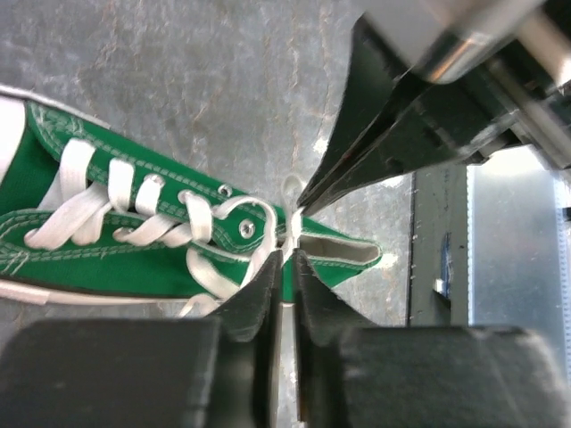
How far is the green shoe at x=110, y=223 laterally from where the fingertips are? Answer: Maybe 3.2 inches left.
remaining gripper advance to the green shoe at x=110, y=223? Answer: About 0.7 inches along the axis.
